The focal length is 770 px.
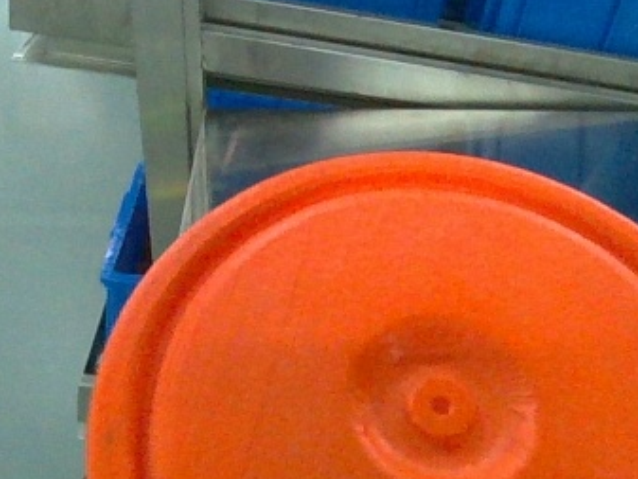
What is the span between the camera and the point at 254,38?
761 mm

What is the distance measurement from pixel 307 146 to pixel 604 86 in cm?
36.5

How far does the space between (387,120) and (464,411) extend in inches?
28.02

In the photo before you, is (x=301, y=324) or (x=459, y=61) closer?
(x=301, y=324)

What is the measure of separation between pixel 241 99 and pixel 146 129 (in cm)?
11.3

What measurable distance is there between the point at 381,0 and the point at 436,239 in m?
0.839

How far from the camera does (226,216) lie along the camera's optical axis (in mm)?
74

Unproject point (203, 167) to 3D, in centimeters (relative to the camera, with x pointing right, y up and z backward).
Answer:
(-10.2, 6.3, -66.0)

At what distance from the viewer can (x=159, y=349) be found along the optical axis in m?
0.070

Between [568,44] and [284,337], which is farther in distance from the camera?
[568,44]

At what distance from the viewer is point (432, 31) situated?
811mm

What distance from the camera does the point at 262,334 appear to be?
0.233 feet

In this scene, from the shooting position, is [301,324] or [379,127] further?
[379,127]

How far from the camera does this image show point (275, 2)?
2.573 feet

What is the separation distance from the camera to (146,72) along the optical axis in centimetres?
73.2

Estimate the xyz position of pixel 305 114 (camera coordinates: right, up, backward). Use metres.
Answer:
(-0.015, 0.126, -0.765)

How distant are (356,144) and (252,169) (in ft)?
0.352

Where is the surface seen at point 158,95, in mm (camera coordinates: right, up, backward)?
(-161, 143, -751)

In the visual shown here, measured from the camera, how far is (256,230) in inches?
2.86

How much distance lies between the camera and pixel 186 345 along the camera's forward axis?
7.0 cm
